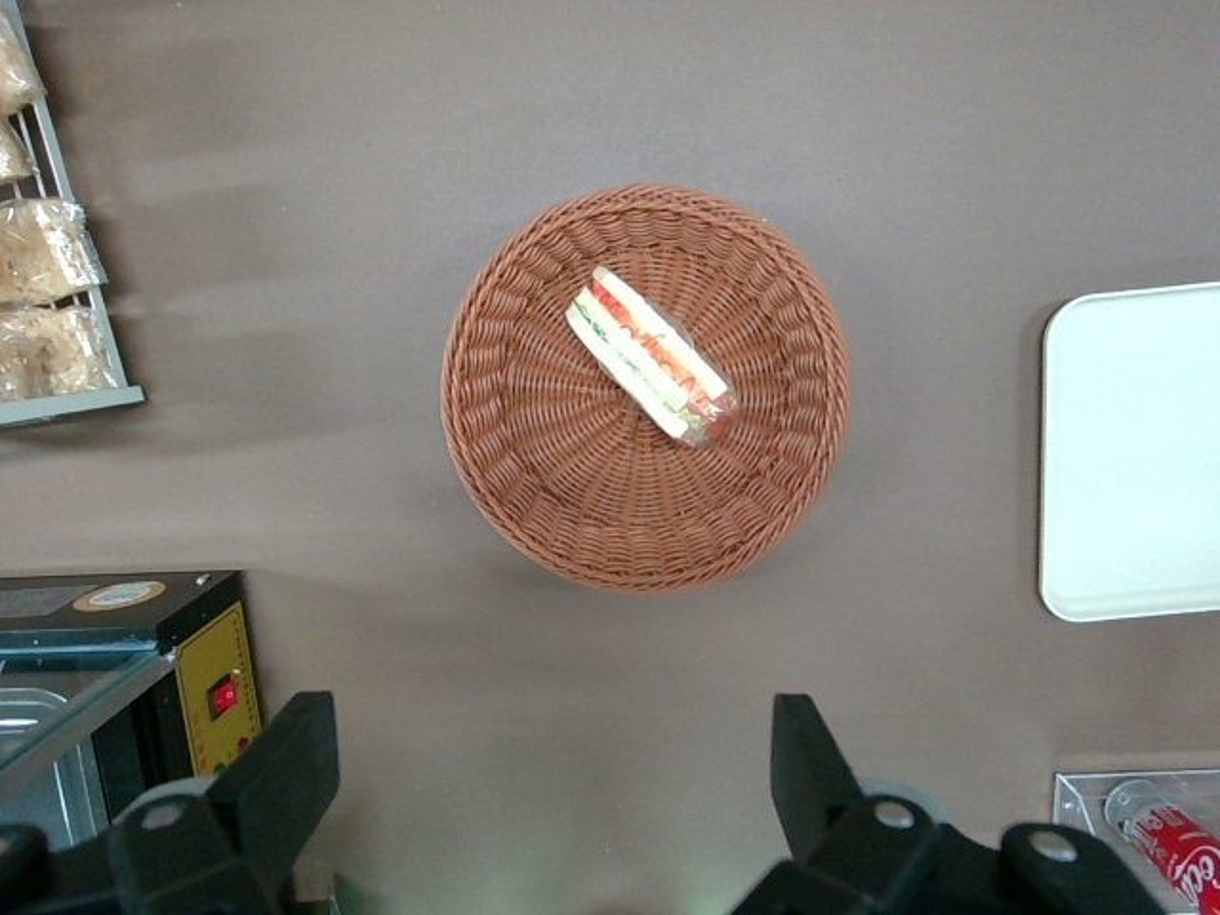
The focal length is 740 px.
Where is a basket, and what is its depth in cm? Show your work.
Location: (511, 467)
Opposite edges: (441, 387), (849, 387)
Apparent size = 849 - 441 = 408 px
Physical size ≈ 29.2 cm
Depth = focal length · physical size / apparent size = 740 · 29.2 / 408 = 53.0 cm
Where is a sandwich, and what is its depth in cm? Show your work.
Location: (650, 359)
Opposite edges: (619, 384), (676, 328)
Apparent size = √((676 - 619)² + (384 - 328)²) = 80 px
Physical size ≈ 5.2 cm
Depth = focal length · physical size / apparent size = 740 · 5.2 / 80 = 48.1 cm
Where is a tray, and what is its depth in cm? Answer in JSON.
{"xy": [1146, 458], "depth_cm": 58.8}
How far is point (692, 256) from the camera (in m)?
0.550
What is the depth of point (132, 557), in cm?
62.5
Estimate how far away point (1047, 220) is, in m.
0.554
